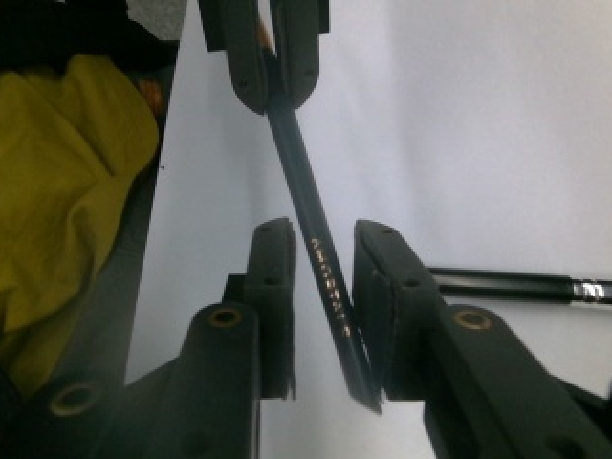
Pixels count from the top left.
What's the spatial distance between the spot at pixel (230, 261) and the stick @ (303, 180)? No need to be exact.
99 mm
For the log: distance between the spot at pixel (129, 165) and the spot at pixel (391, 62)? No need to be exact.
179 mm
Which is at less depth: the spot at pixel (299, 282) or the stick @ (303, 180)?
the stick @ (303, 180)
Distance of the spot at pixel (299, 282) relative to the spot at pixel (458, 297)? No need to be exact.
66 mm
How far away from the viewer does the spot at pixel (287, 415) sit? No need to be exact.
170 mm
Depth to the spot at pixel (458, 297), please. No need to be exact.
173 mm
